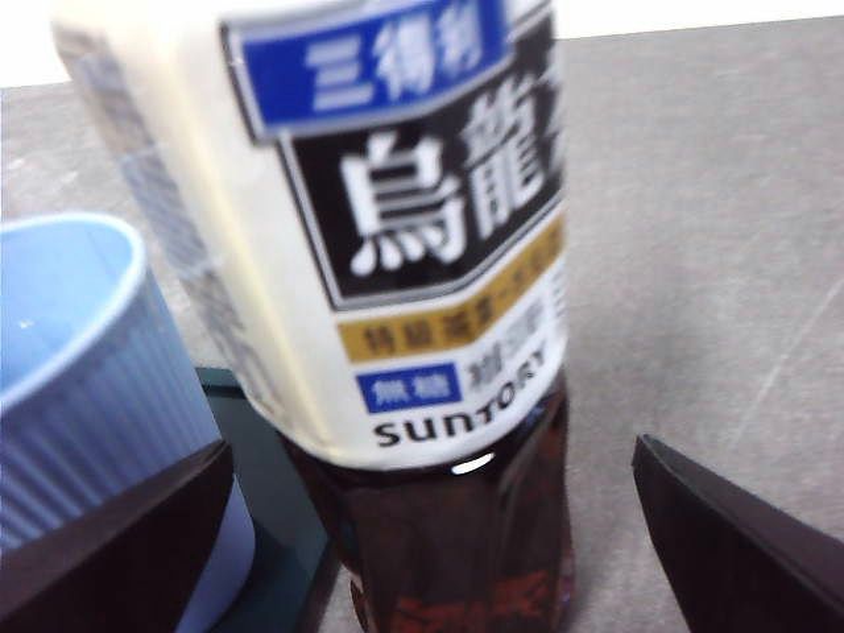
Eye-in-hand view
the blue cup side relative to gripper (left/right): left
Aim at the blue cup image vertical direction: up
